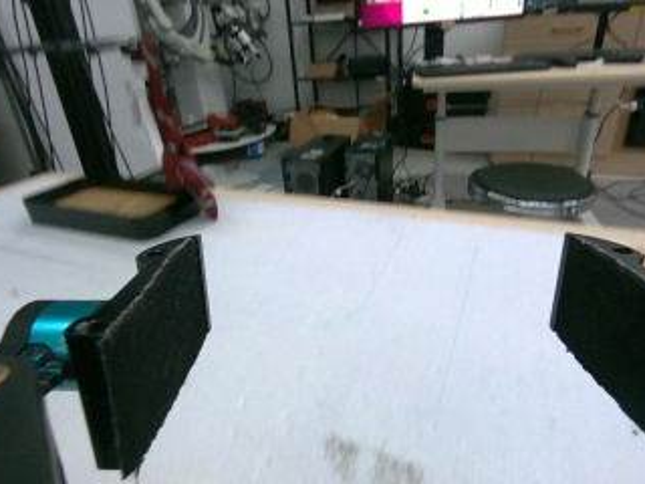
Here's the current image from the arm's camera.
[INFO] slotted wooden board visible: No
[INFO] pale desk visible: Yes
